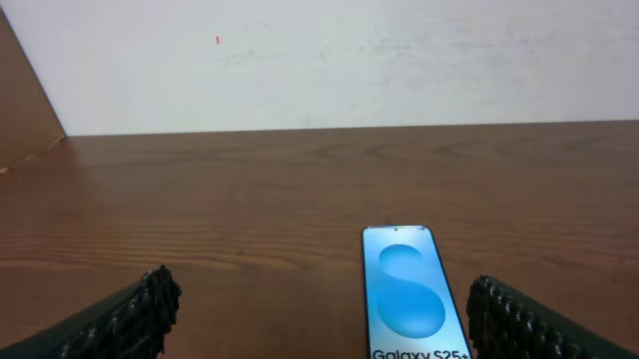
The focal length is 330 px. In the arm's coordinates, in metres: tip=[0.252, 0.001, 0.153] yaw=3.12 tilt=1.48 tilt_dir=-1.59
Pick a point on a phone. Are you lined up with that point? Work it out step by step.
Phone: pixel (409, 289)
Spot straight below the gripper: below the picture
Offset right in the picture ≈ 0.070 m
Offset up in the picture ≈ 0.128 m
Picture right, in the arm's axes = (cos(yaw), sin(yaw)) = (cos(3.12), sin(3.12)) = (-1.000, 0.022)
Picture up, in the arm's axes = (-sin(yaw), cos(yaw)) = (-0.022, -1.000)
Move = offset right × picture right + offset up × picture up = 0.070 × (-1.000, 0.022) + 0.128 × (-0.022, -1.000) = (-0.073, -0.126) m
Target = tip + move = (0.252, 0.001) + (-0.073, -0.126) = (0.179, -0.125) m
Length of the move = √((-0.073)² + (-0.126)²) = 0.146 m
Lined up (within 0.02 m)? 0.146 ≥ 0.02, so no
